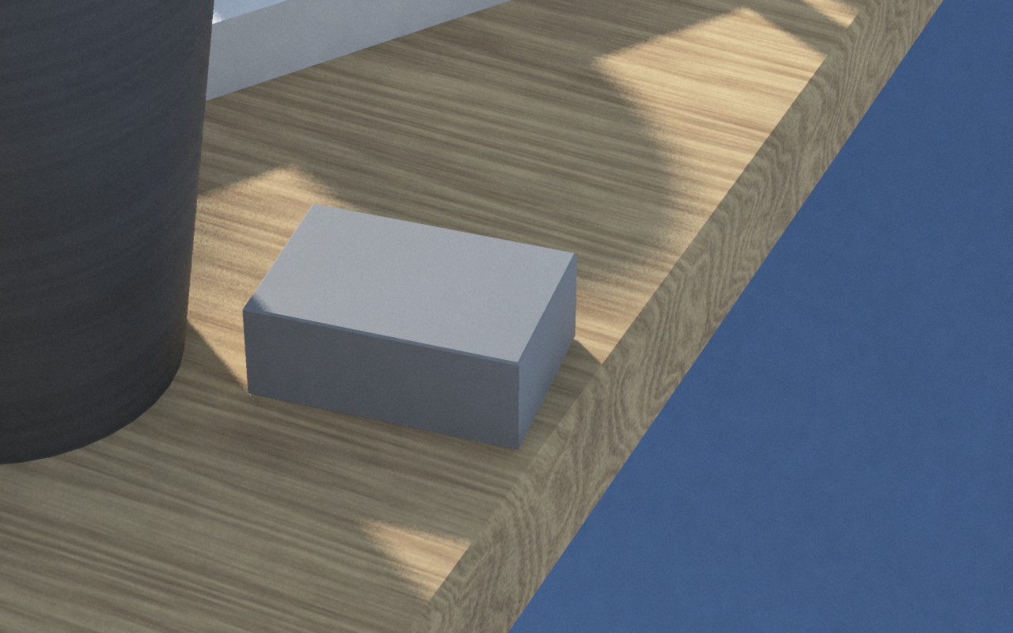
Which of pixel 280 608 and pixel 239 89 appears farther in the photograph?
pixel 239 89

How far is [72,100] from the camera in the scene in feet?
1.408

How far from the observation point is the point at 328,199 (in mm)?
541

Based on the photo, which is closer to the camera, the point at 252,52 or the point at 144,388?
the point at 144,388

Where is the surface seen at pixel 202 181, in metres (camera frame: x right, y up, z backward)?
(-0.059, 0.026, -0.546)

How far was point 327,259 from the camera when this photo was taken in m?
0.493

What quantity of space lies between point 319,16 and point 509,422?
0.428 ft

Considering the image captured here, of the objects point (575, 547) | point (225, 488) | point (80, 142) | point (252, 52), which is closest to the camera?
point (80, 142)

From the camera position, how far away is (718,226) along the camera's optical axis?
0.537 m

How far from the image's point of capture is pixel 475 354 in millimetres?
472

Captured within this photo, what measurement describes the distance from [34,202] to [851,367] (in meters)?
0.826

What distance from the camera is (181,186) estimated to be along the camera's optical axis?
1.529 feet

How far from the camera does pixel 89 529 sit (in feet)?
1.525

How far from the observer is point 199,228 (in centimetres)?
53.3

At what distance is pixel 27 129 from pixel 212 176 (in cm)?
12.0

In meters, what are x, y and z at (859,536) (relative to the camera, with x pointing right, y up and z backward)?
(0.162, -0.101, -1.286)

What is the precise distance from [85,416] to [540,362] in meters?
0.078

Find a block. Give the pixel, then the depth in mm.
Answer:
[411,324], 478 mm
